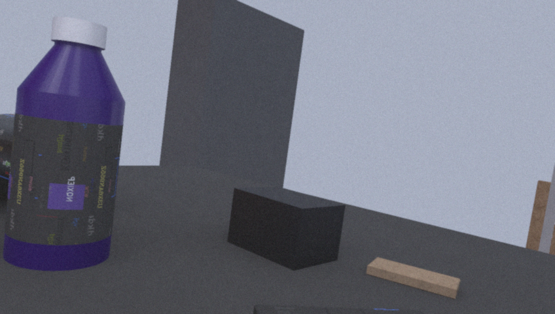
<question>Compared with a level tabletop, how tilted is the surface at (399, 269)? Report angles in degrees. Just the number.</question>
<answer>2</answer>
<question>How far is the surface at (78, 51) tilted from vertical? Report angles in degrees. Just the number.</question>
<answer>31</answer>
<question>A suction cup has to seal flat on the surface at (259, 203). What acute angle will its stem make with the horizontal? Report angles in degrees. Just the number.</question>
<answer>0</answer>
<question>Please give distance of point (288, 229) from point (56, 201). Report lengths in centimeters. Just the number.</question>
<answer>14.7</answer>
